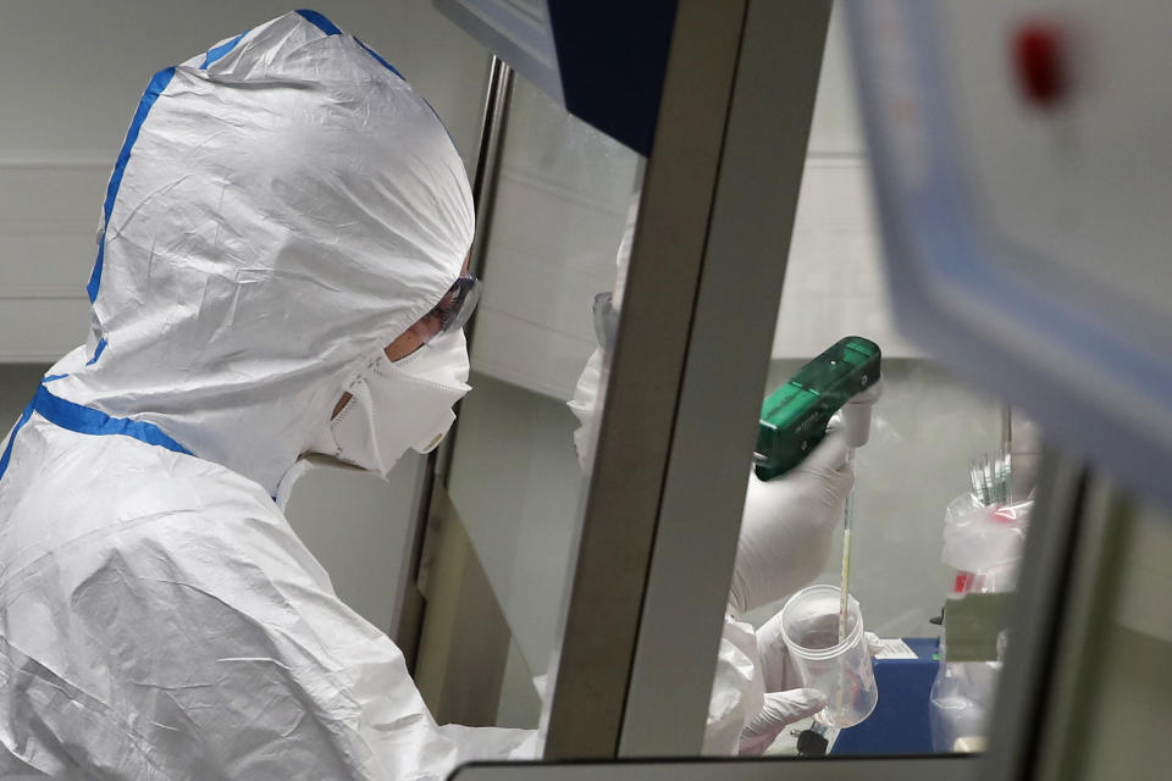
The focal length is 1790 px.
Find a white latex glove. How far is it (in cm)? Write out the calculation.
Location: (790, 526)
Endpoints: (739, 611), (844, 435)
Span in the image = sqrt((844 - 739)^2 + (611 - 435)^2) = 205 px
Actual span ≈ 13.2 cm
Distance from the camera = focal length * actual span / span in the image = 1790 * 13.2 / 205 = 115.3 cm
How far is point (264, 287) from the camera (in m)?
1.38
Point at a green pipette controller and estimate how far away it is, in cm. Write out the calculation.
Location: (812, 404)
Endpoints: (755, 469), (869, 339)
Span in the image = sqrt((869 - 755)^2 + (469 - 339)^2) = 173 px
Actual span ≈ 10.6 cm
Distance from the camera = focal length * actual span / span in the image = 1790 * 10.6 / 173 = 109.7 cm
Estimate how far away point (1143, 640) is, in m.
0.68
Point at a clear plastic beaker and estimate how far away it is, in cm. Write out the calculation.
Location: (830, 654)
Endpoints: (805, 588), (857, 723)
Span in the image = sqrt((857 - 805)^2 + (723 - 588)^2) = 145 px
Actual span ≈ 9.7 cm
Distance from the camera = focal length * actual span / span in the image = 1790 * 9.7 / 145 = 119.7 cm
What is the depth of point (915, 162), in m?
0.59
